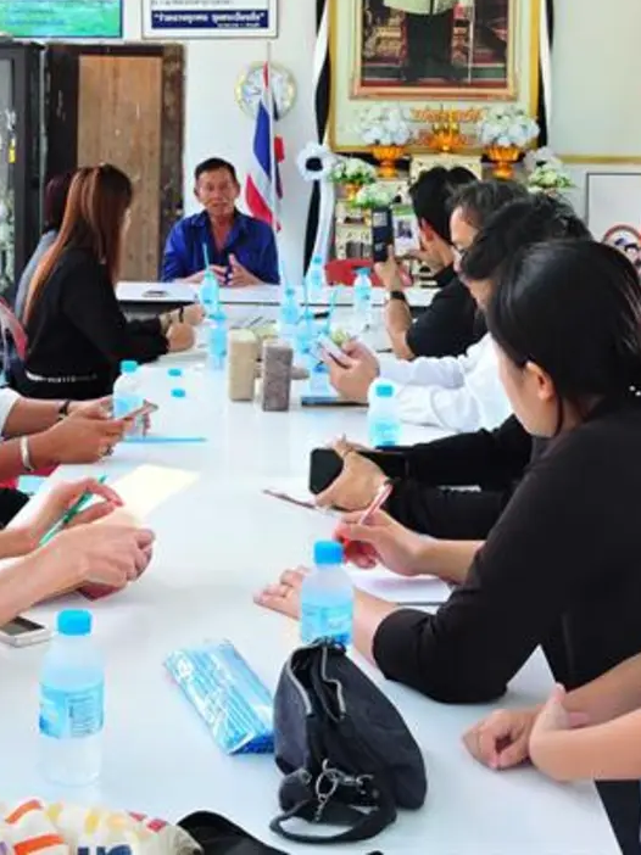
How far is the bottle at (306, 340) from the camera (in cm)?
409.7
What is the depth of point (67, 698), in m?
1.518
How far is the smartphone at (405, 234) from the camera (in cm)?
428.0
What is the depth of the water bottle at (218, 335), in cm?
406.7
